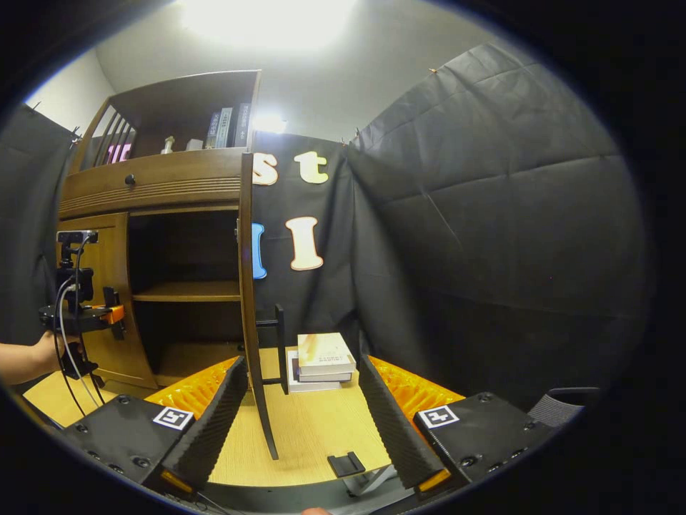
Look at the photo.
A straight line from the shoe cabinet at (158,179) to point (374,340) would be 115.3 centimetres long.
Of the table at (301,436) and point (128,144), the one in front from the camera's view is the table at (301,436).
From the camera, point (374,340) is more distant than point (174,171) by 71.0 centimetres.
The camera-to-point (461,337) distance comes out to 64.4 centimetres.
